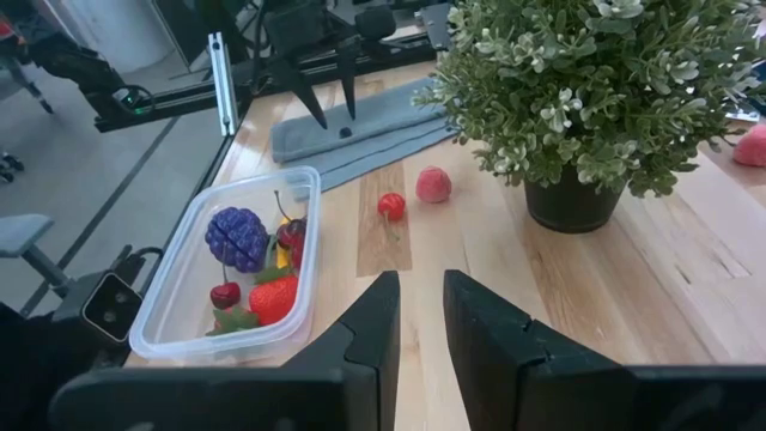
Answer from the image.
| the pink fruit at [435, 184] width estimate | 3.0 cm |
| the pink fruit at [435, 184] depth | 34.8 cm |
